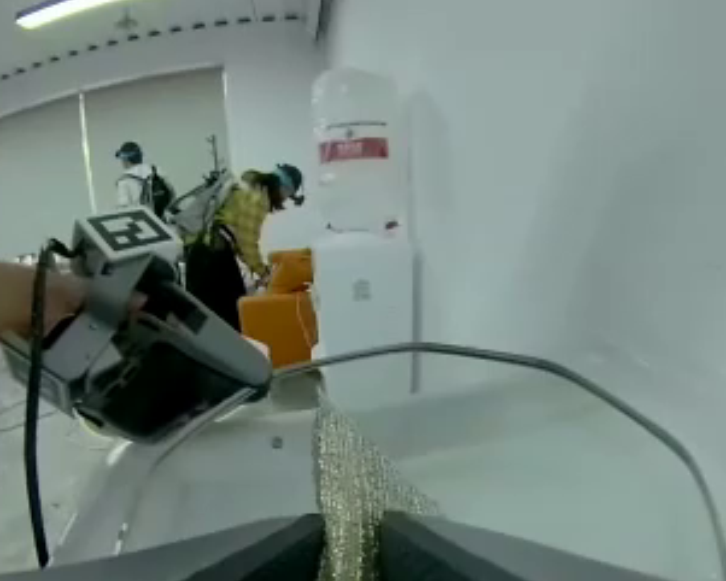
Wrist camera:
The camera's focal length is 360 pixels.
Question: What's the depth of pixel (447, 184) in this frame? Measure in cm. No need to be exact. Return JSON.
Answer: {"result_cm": 88}

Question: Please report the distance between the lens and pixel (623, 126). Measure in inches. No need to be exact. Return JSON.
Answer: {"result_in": 14}

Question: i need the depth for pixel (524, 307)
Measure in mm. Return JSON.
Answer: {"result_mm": 585}

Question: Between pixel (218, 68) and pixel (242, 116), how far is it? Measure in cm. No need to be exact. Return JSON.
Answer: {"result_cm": 63}

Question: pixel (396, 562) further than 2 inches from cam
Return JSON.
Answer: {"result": true}

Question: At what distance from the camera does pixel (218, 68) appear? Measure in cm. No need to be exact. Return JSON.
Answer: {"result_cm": 359}

